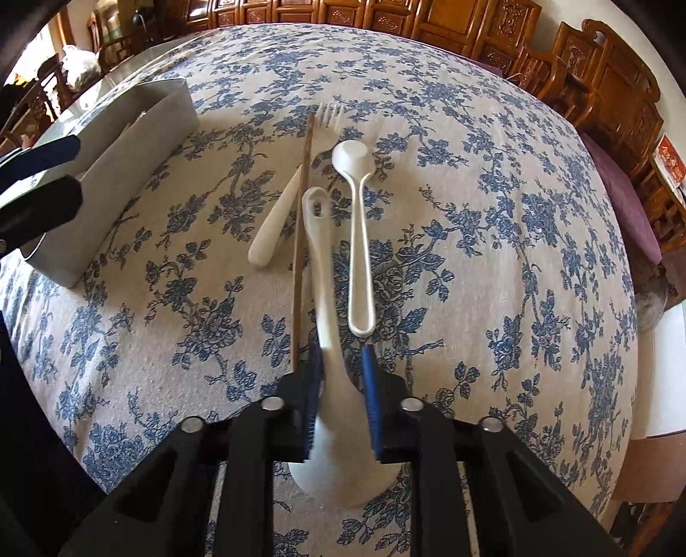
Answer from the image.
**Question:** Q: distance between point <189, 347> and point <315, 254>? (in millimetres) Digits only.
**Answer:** 88

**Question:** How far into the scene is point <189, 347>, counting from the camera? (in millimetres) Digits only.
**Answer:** 126

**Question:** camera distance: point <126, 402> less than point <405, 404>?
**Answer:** No

